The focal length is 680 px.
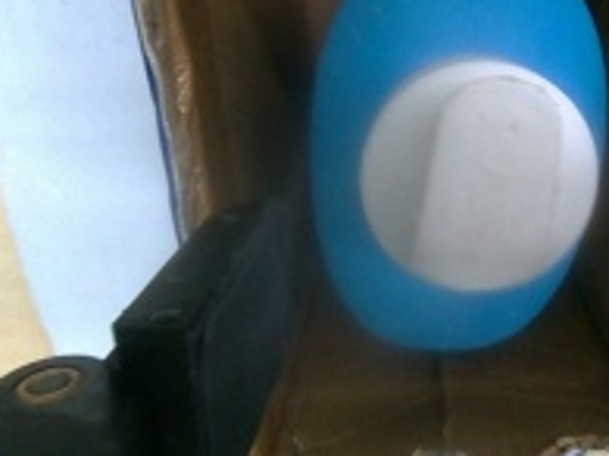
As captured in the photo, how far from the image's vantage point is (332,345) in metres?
0.174

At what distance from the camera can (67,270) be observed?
0.331 metres

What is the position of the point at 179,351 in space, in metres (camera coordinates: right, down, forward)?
(-0.012, 0.013, 0.073)

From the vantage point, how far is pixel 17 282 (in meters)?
0.344

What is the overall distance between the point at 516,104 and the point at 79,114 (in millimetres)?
257

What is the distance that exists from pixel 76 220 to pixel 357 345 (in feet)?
0.622

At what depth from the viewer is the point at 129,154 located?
1.006ft

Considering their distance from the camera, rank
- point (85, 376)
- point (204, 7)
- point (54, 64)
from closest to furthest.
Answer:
point (85, 376) < point (204, 7) < point (54, 64)

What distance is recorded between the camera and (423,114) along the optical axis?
83 mm

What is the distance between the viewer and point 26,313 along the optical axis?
348 millimetres

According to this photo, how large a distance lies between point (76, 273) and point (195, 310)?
27.1cm

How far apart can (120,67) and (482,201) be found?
23.9cm

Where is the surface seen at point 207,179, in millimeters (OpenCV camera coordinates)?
(-16, -8, 121)

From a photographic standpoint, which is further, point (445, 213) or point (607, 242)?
point (607, 242)

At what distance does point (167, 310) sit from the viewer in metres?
0.076

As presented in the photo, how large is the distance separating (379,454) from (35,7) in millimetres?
234

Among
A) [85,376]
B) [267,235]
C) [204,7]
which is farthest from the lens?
[204,7]

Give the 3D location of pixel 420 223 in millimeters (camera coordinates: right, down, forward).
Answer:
(15, -1, 88)

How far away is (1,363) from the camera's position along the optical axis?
1.191ft

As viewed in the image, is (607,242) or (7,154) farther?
(7,154)

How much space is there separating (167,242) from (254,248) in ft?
0.765

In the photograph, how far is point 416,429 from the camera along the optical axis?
0.151m

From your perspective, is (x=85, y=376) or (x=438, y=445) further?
(x=438, y=445)
